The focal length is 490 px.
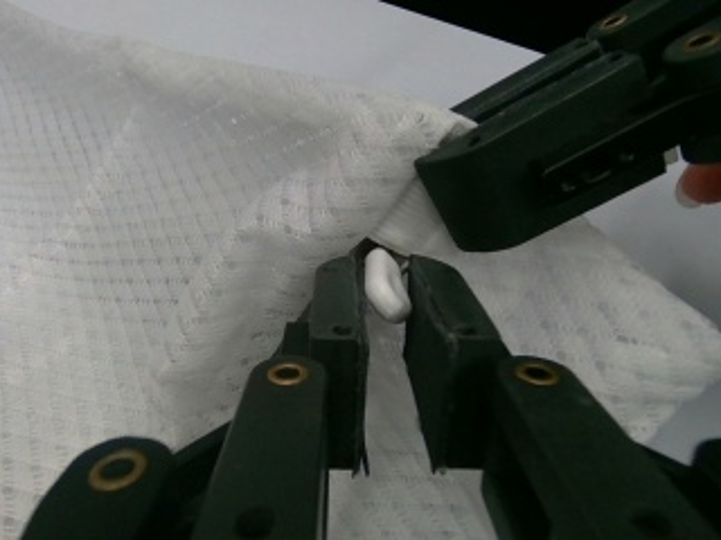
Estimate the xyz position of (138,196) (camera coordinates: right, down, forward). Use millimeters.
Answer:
(-83, -27, 177)

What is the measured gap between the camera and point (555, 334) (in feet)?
0.387

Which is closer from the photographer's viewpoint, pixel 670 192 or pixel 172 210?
pixel 172 210

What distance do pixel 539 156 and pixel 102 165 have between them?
0.165m

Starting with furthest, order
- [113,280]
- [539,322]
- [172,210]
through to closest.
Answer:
[172,210], [113,280], [539,322]

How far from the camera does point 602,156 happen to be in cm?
8.9

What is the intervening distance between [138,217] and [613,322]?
15.1cm

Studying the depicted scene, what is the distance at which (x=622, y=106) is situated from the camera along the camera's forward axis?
0.088m

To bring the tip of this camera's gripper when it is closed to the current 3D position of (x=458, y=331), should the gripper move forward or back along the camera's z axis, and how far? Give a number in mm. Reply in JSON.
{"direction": "back", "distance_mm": 41}

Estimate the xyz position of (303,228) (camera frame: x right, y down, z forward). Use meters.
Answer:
(-0.012, -0.009, 0.103)

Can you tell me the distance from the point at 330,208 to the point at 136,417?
0.076 meters

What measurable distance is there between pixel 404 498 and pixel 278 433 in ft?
0.262

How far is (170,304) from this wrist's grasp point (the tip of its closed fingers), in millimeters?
71

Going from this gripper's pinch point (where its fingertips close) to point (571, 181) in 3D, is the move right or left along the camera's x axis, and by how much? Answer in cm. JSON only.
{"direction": "right", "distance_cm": 3.5}

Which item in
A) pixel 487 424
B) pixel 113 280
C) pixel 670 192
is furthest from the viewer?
pixel 670 192

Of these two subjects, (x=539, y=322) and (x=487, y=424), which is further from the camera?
(x=539, y=322)

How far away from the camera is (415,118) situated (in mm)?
103

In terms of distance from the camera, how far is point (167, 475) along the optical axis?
5.2 cm

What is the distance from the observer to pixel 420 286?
88mm

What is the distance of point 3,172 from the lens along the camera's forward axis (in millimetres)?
177

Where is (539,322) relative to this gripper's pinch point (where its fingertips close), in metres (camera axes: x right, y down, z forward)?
(0.040, 0.005, 0.005)

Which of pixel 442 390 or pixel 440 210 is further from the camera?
pixel 440 210

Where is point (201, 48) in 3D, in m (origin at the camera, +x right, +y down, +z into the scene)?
(-0.084, -0.117, 0.252)

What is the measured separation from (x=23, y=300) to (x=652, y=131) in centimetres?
16.7

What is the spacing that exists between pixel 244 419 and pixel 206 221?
0.125 meters

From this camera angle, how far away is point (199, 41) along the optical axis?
0.256 m

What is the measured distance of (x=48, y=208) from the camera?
0.168 metres
